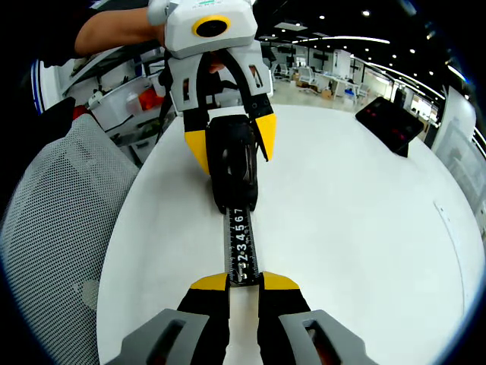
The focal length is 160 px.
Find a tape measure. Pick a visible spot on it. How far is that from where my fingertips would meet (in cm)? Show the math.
Where the fingertips would meet: at (249, 267), depth ≈ 12.5 cm
Tape measure: at (241, 265), depth ≈ 12.0 cm
Ahead = object depth - fingertip depth = 12.0 - 12.5 = -0.5 cm
Right of the fingertips ≈ -0.6 cm
Down from the fingertips ≈ -0.4 cm
Total distance = √(ahead² + right² + down²) = √((-0.5)² + (-0.6)² + (-0.4)²) = 0.9 cm
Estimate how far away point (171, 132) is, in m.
0.34
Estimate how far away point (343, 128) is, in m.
0.33
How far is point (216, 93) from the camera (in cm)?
80.7
